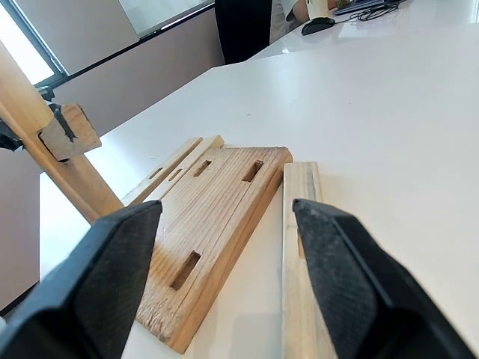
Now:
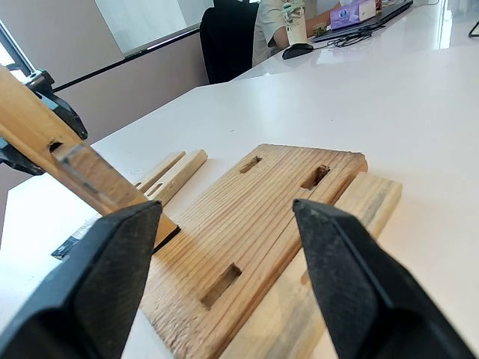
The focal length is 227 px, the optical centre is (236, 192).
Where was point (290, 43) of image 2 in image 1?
[310, 17]
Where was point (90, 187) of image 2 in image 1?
moved
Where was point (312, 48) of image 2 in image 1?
[333, 23]
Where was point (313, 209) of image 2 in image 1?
on the gripper
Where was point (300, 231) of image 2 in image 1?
on the gripper
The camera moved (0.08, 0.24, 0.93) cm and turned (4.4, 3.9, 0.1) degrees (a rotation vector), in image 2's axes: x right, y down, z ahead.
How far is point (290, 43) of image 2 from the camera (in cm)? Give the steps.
In image 1: (310, 17)
Lens distortion: small
With the camera's turn undone = (310, 17) rotated by (-4.4, -3.9, -0.1) degrees = (290, 46)
Disparity in y = 46 - 43 = 3 px, too small to triangulate
Estimated depth: about 84.3 cm
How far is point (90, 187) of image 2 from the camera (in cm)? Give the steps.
In image 1: it moved, so can't triangulate
Estimated depth: about 17.1 cm
